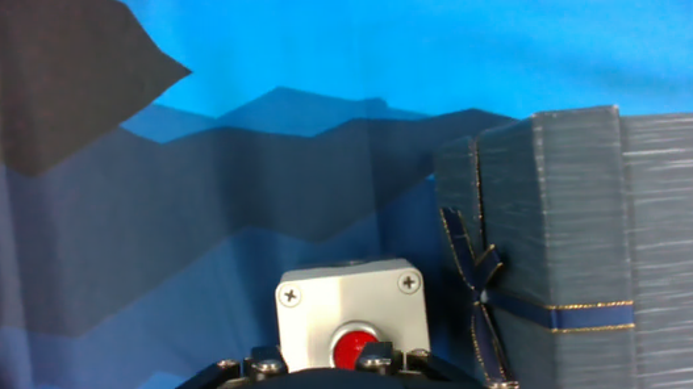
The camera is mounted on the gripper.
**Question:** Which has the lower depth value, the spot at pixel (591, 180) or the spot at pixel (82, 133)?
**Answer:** the spot at pixel (591, 180)

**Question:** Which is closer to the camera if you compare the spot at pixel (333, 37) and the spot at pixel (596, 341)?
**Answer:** the spot at pixel (596, 341)

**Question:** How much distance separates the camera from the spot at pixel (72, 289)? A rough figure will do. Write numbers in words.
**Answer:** thirty-six centimetres

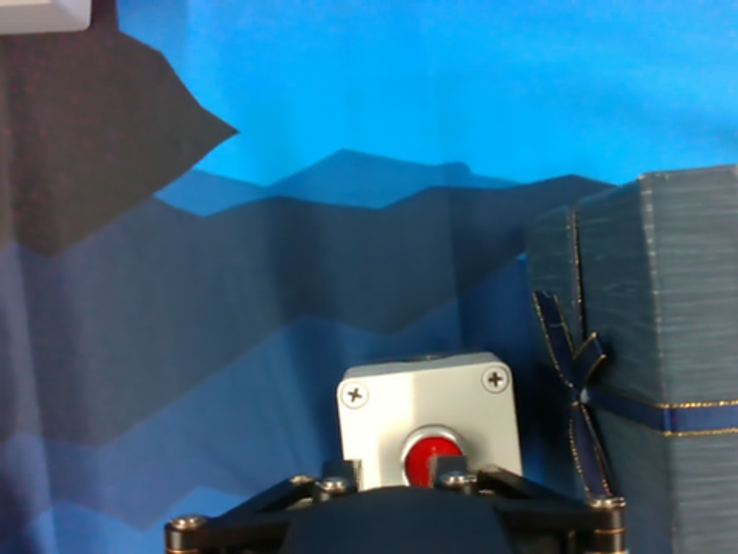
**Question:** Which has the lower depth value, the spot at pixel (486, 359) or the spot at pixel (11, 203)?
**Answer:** the spot at pixel (486, 359)

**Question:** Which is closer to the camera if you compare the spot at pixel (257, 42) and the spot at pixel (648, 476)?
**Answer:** the spot at pixel (648, 476)

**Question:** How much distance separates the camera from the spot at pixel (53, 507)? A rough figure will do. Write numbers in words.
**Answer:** thirty-seven centimetres

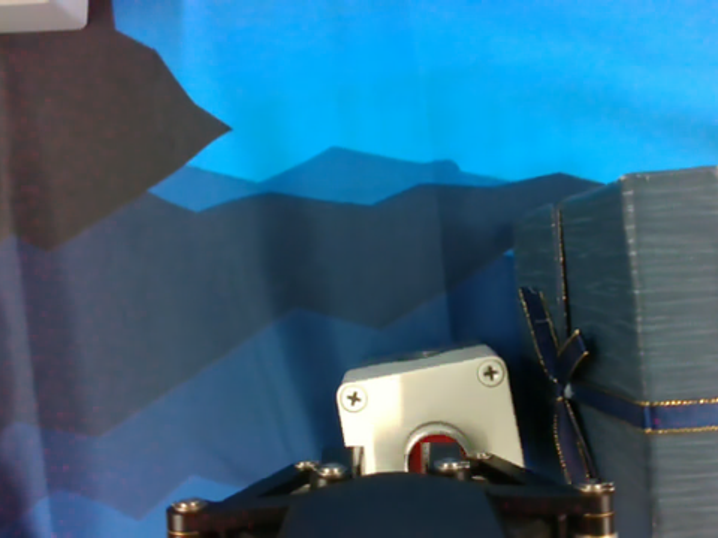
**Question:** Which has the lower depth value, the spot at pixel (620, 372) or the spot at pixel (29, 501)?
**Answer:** the spot at pixel (620, 372)

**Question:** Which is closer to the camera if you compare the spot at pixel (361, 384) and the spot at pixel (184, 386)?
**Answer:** the spot at pixel (361, 384)

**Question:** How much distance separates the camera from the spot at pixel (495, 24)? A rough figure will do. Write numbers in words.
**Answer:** thirty-six centimetres

